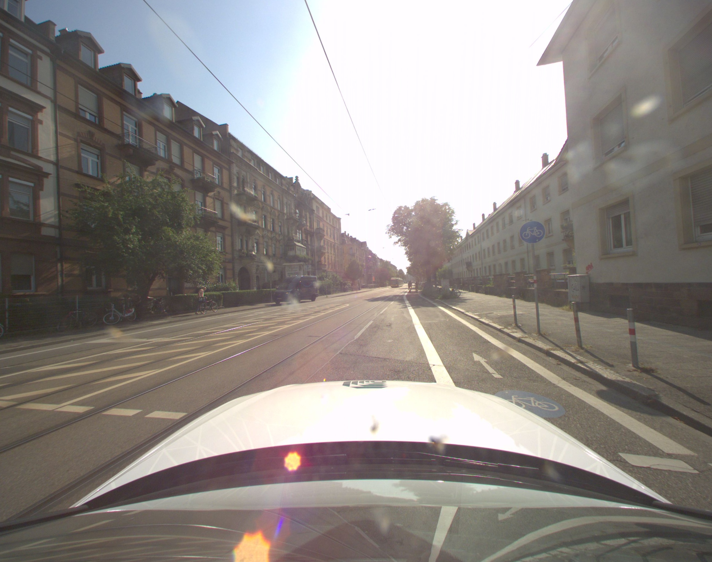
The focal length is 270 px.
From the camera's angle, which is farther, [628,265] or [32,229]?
[32,229]

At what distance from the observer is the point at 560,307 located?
1062cm

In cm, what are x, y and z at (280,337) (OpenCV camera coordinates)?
(-238, 171, 794)

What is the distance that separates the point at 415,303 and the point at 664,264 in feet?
38.8

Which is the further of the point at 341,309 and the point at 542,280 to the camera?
the point at 341,309

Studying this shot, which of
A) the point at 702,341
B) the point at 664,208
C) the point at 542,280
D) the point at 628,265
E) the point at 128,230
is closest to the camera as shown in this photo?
the point at 702,341

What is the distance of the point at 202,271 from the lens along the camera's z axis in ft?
55.4

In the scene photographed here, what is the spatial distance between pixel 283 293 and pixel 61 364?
60.3ft

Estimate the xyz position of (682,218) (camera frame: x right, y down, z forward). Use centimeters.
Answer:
(751, -140, 623)

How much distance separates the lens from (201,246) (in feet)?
54.9

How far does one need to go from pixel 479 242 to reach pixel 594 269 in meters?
43.4

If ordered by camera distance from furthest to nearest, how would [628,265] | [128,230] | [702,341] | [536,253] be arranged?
1. [536,253]
2. [128,230]
3. [628,265]
4. [702,341]

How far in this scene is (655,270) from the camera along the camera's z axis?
22.8 feet

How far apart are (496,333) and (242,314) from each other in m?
14.1

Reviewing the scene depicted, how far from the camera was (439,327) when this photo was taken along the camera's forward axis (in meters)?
8.51

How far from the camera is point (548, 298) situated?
1245 cm

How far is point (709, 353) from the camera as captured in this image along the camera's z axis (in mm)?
4286

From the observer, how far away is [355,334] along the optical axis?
791 centimetres

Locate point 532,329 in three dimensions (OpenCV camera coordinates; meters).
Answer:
(4.69, 1.35, 7.30)

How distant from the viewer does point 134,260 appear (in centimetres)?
1401

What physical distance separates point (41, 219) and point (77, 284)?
3859 millimetres

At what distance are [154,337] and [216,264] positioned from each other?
33.8 feet

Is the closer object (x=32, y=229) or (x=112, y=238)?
(x=112, y=238)
